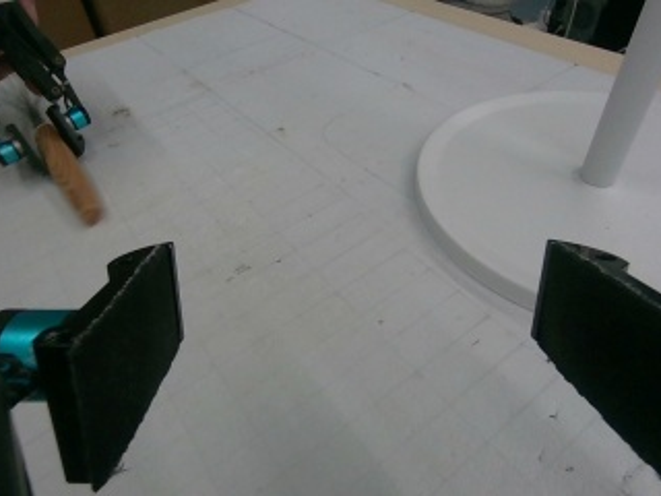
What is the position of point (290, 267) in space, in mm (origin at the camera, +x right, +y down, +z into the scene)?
(-23, 11, 249)

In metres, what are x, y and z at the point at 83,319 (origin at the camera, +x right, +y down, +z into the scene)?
(-0.038, 0.011, 0.067)

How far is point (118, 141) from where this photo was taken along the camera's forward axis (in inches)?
14.01

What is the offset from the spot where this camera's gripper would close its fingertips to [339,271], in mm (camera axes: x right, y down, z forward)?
(1, 6, 132)

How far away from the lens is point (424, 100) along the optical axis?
0.367 m

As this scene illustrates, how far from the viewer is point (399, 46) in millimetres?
446

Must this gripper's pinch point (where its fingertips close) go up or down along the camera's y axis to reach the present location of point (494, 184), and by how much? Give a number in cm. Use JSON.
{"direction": "up", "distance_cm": 4.4}

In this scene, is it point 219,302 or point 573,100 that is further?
point 573,100

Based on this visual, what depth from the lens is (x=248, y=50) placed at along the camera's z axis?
1.524 ft

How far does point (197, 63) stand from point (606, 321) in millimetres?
460

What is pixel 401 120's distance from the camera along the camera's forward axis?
34.8 cm

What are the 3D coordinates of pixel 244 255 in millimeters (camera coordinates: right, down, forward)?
(-50, 4, 258)

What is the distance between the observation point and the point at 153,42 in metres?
0.502

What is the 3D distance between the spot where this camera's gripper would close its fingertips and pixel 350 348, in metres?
0.106

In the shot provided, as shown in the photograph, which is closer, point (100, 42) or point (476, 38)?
point (476, 38)

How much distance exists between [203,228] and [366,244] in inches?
4.02

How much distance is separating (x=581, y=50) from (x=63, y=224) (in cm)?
45.1

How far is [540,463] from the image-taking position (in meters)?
0.172

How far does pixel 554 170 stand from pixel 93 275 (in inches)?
11.05

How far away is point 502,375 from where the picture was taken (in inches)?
7.77

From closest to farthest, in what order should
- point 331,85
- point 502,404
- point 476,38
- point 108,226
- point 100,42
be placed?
point 502,404
point 108,226
point 331,85
point 476,38
point 100,42

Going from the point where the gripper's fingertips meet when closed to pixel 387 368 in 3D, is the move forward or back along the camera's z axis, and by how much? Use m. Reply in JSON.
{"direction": "forward", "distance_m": 0.090}

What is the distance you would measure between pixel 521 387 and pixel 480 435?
0.096ft

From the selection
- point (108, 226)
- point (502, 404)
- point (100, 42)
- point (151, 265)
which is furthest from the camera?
point (100, 42)

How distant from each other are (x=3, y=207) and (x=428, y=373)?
30.5cm

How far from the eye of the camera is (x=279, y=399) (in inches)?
7.66
